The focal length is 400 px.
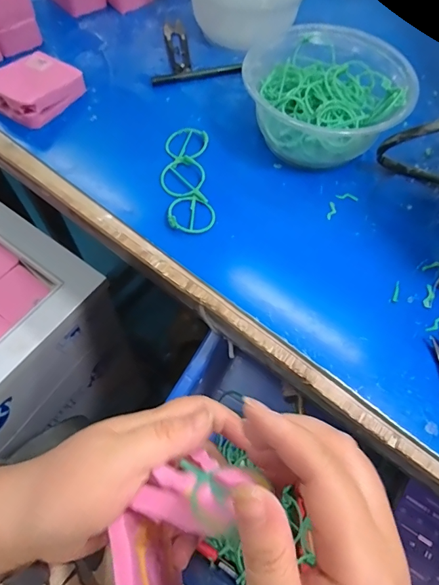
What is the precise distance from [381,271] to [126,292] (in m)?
0.845

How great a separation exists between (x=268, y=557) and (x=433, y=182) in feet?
1.036

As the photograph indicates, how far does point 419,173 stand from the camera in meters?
0.337

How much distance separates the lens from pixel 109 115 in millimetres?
365

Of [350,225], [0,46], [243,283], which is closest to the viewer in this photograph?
[243,283]

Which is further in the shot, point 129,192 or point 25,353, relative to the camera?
point 25,353

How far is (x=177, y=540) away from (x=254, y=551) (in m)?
0.104

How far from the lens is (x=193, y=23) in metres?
0.434

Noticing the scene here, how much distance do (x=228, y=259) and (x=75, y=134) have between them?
191 mm

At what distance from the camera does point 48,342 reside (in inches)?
17.15

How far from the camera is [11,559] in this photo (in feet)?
0.636

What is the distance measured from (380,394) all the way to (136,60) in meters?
0.382

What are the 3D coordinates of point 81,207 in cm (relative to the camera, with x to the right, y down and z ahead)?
(-11.1, -6.8, 31.6)

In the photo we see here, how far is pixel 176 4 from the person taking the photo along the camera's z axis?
1.477 ft

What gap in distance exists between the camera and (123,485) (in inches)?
7.21

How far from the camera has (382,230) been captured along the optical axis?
0.316m

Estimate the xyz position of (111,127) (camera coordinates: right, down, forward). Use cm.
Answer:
(-9.8, -14.9, 35.8)

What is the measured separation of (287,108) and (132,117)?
0.142m

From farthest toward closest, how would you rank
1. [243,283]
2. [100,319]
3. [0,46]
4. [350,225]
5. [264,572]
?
[100,319], [0,46], [350,225], [243,283], [264,572]

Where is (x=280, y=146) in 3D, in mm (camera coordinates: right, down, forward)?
(50, -121, 326)

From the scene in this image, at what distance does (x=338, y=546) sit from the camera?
0.140 meters

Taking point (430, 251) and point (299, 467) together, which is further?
point (430, 251)

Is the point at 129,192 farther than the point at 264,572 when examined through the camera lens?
Yes
